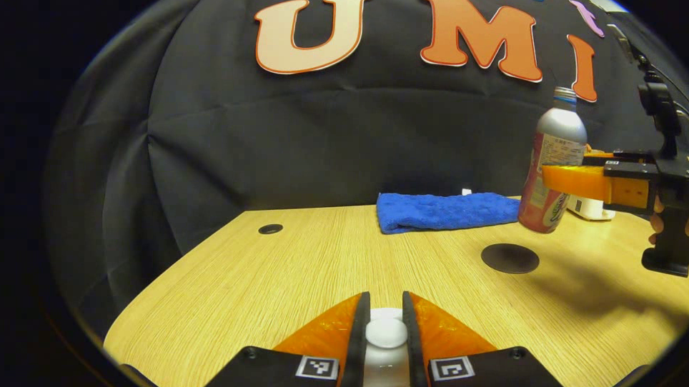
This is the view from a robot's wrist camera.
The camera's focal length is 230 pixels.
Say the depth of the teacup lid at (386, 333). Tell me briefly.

The teacup lid at (386, 333) is at a depth of 3.6 inches.

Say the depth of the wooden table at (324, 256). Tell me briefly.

The wooden table at (324, 256) is at a depth of 14.0 inches.

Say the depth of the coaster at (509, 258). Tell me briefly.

The coaster at (509, 258) is at a depth of 10.4 inches.

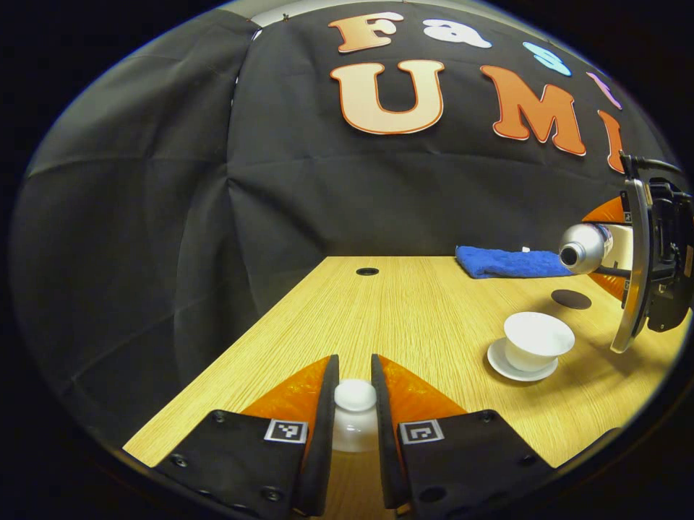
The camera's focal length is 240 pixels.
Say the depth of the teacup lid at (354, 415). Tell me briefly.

The teacup lid at (354, 415) is at a depth of 3.3 inches.

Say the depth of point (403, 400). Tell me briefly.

Point (403, 400) is at a depth of 3.4 inches.

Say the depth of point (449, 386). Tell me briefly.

Point (449, 386) is at a depth of 7.3 inches.

